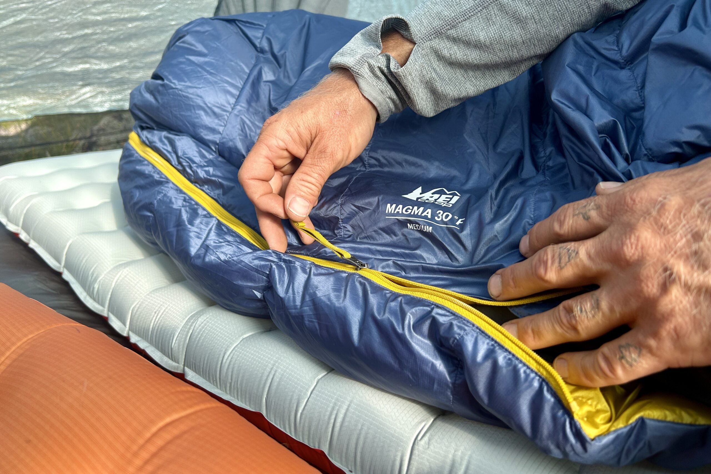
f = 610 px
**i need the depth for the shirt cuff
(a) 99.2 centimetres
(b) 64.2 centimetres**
(b) 64.2 centimetres

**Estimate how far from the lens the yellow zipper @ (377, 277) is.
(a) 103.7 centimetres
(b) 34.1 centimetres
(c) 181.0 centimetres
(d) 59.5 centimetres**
(d) 59.5 centimetres

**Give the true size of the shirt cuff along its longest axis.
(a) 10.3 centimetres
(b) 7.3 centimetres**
(a) 10.3 centimetres

